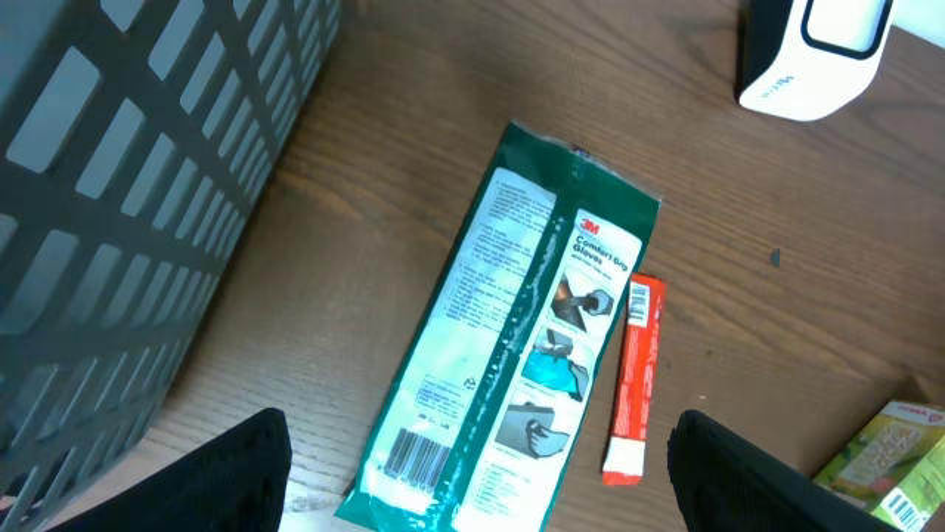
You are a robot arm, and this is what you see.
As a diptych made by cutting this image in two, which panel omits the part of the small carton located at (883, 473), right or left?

left

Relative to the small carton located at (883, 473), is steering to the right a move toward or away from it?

toward

